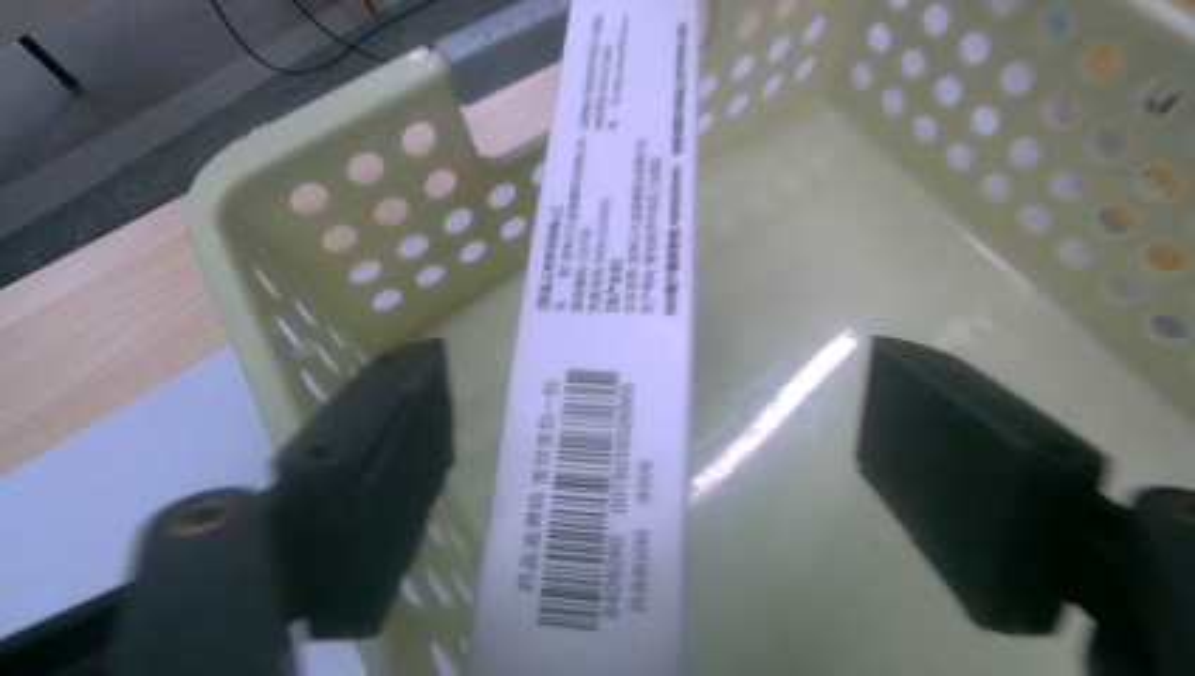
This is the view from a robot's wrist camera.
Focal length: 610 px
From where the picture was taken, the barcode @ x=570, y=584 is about 0.081m away.
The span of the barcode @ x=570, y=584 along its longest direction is 0.035m.
